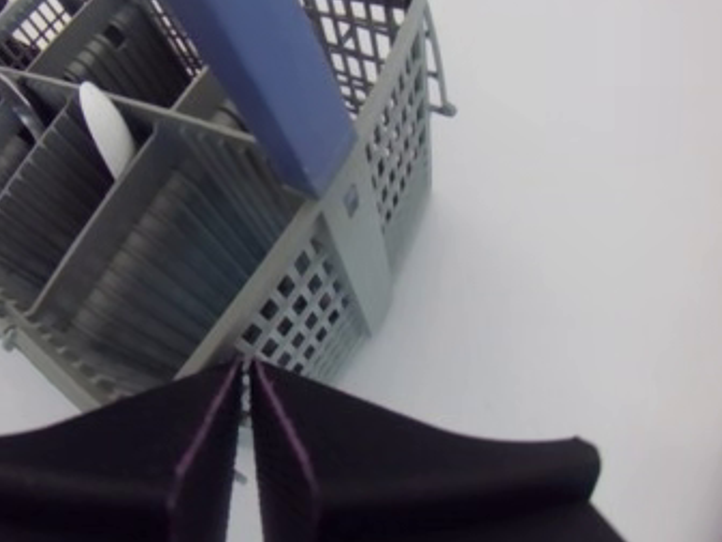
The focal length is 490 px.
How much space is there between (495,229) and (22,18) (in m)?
0.26

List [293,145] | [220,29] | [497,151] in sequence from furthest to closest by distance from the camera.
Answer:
[497,151] > [293,145] > [220,29]

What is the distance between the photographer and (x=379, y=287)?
174 mm

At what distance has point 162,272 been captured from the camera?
0.15 metres

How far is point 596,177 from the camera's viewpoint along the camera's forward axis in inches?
8.84

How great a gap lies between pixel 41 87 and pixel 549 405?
0.782ft

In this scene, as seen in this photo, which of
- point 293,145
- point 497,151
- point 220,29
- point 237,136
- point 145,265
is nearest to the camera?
point 220,29

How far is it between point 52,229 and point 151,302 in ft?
0.17

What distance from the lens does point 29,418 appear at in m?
0.22

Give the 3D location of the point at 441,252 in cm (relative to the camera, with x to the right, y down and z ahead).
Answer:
(3.7, -0.8, 22.2)

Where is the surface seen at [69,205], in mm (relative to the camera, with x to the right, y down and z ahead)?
(-105, -23, 154)

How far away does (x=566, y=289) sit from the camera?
0.678 feet

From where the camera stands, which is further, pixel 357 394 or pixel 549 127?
pixel 549 127

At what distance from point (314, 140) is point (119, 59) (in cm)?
15.3

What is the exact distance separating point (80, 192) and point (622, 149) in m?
0.26

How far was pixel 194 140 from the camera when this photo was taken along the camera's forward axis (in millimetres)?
128

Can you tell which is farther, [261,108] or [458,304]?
[458,304]

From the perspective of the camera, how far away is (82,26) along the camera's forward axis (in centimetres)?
17.0

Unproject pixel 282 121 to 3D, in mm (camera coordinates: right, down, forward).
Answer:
(-14, -27, 85)

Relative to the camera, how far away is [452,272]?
21.8 cm

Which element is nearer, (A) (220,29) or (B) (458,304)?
(A) (220,29)

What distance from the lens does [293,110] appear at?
3.38 inches

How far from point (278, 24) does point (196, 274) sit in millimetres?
104
